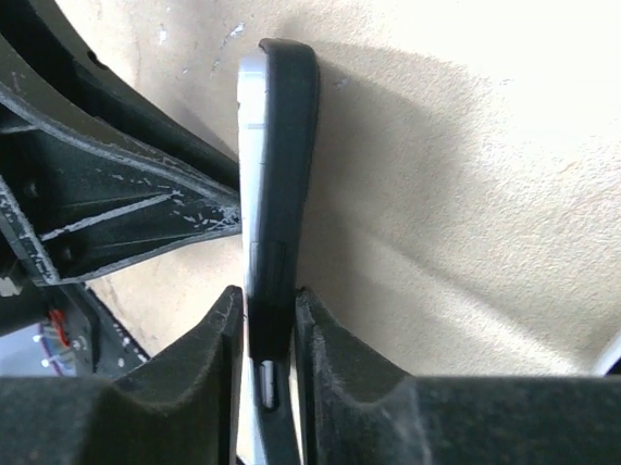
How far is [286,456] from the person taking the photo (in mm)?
156

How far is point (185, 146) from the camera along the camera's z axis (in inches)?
7.48

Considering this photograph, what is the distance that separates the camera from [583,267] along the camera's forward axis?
130mm

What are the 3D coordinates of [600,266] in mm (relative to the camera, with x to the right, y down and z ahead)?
(75, 9, 127)

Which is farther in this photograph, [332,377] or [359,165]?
[359,165]

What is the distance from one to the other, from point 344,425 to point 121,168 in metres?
0.12

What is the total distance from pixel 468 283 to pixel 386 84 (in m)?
0.07

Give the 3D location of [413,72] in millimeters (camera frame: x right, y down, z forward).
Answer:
(31, -48, 146)

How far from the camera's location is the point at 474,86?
0.14 metres

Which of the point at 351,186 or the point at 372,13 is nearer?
the point at 372,13

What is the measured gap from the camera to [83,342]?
40.3 centimetres

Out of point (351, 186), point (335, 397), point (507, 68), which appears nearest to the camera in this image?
point (335, 397)

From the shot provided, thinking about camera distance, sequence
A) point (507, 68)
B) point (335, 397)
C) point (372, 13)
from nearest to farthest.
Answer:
point (335, 397) → point (507, 68) → point (372, 13)

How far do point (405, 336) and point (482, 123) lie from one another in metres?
0.08

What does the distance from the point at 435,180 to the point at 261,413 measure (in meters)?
0.09

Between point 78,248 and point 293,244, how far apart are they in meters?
0.09

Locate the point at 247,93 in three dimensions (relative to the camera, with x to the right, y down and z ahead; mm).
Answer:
(-17, -36, 123)

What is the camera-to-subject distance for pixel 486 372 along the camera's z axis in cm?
15.8

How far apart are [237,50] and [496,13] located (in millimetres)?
102

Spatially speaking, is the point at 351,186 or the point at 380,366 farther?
the point at 351,186

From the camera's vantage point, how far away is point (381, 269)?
6.90 inches

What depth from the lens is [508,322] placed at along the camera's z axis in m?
0.15

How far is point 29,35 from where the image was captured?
157mm
